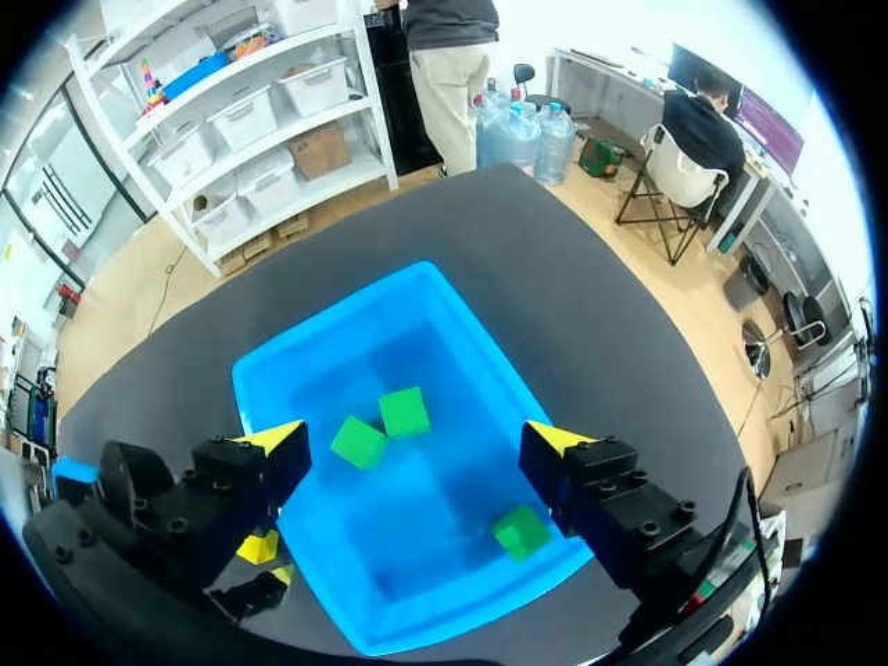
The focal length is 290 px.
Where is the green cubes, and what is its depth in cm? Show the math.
Pixel: (404, 411)
Edge pixels: (398, 392), (409, 435)
Size in the image = √((409 - 398)² + (435 - 392)²) = 44 px
Physical size ≈ 3.1 cm
Distance from the camera = focal length × physical size / size in the image = 290 × 3.1 / 44 = 20.4 cm
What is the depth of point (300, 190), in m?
1.322
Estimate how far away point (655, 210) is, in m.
1.194
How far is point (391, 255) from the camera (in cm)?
30.8
